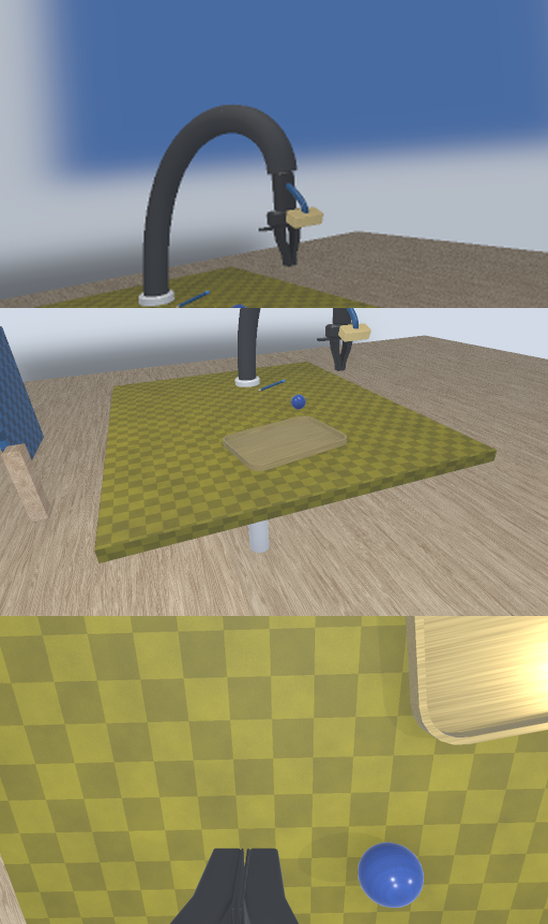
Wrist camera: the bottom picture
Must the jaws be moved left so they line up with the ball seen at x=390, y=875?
No.
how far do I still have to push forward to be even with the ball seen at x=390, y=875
83 millimeters.
